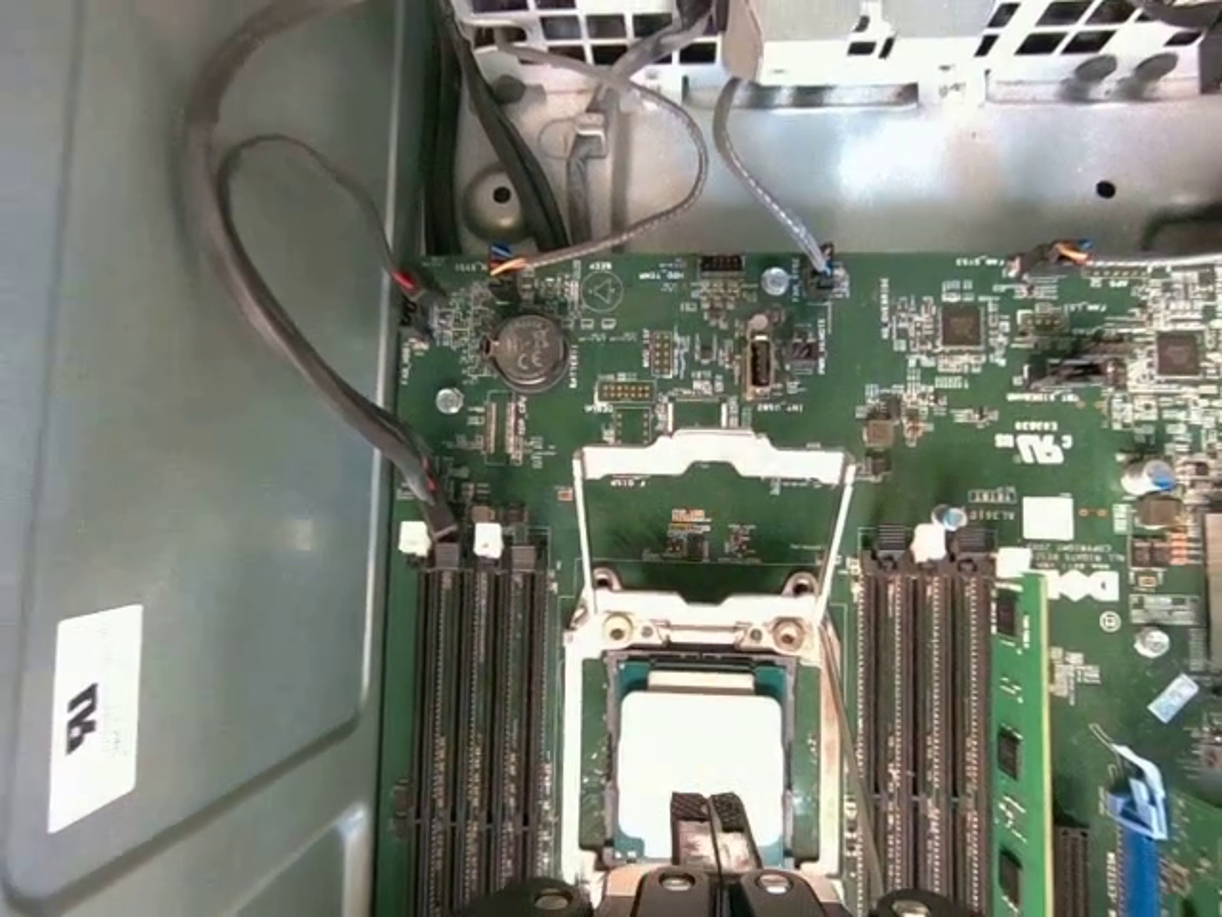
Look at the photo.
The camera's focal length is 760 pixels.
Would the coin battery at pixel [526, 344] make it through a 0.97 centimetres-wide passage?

No.

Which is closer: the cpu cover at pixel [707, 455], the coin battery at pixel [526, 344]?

The cpu cover.

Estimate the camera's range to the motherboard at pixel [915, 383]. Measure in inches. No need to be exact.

Around 8 inches.

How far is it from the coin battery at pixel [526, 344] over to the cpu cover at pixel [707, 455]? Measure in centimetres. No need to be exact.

Around 8 centimetres.

